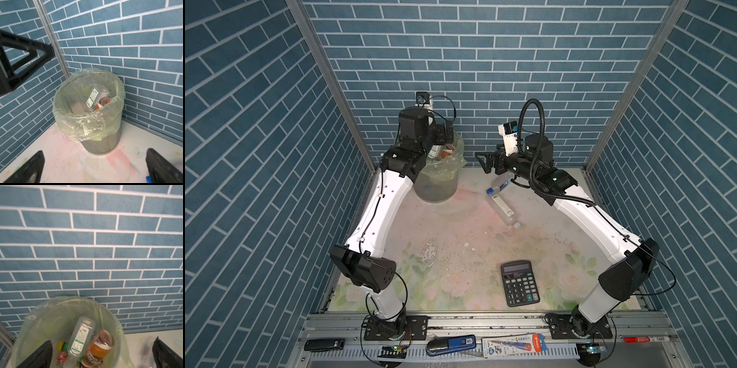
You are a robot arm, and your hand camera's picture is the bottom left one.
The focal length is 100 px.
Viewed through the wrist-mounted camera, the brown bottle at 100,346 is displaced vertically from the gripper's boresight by 7 inches down.
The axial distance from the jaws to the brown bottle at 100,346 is 5 inches.
